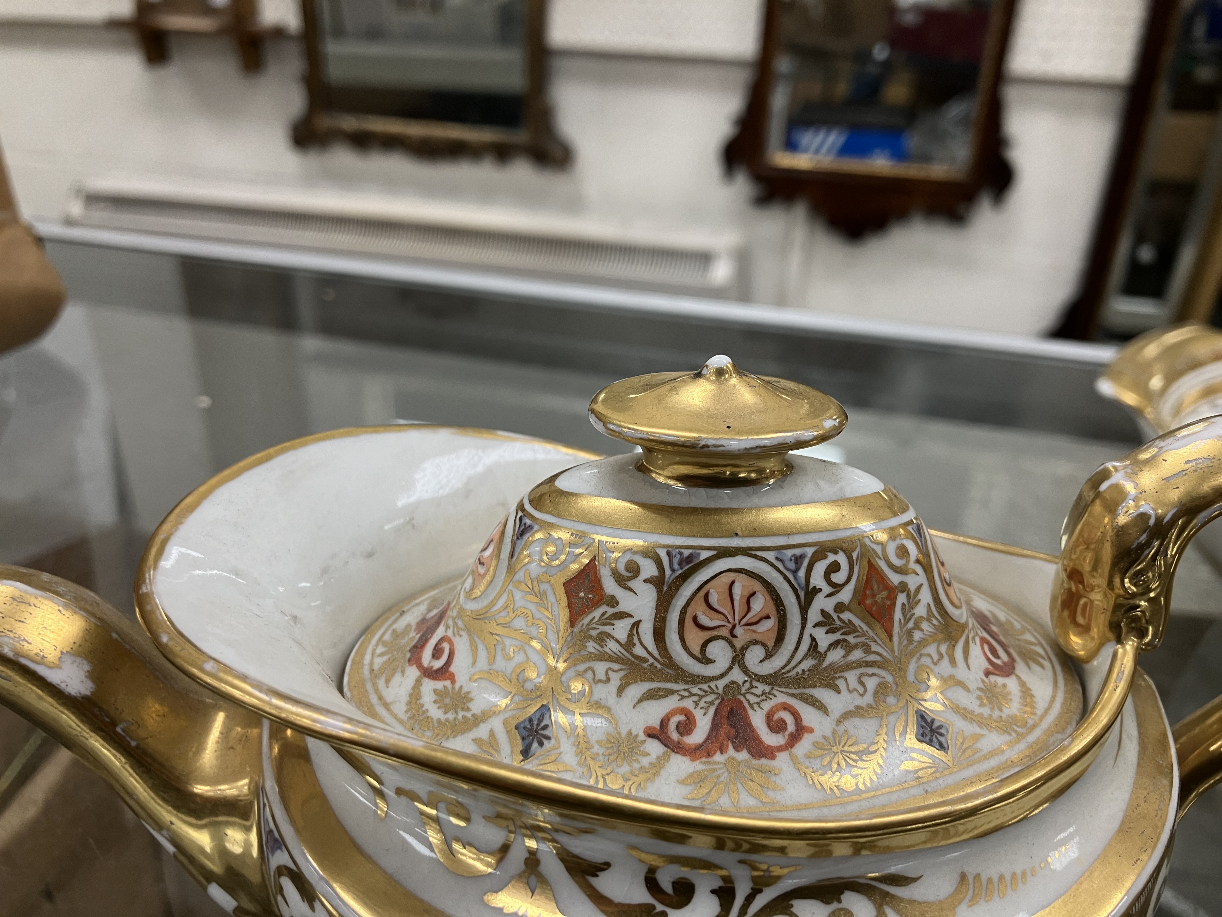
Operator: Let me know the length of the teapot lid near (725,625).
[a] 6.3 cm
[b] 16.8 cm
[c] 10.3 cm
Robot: c
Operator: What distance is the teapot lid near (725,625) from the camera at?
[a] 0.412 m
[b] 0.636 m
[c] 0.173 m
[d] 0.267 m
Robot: c
